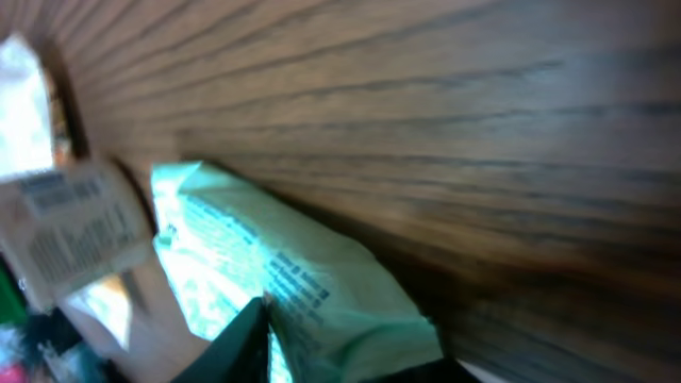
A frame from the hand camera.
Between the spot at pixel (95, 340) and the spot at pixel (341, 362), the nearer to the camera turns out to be the spot at pixel (341, 362).
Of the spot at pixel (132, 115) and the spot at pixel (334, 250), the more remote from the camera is the spot at pixel (132, 115).
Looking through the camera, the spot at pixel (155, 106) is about 5.5 inches away.
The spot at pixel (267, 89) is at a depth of 3.8 inches.
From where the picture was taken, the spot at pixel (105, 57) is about 6.1 inches away.
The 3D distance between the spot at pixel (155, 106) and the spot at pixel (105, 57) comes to 1.7 inches.
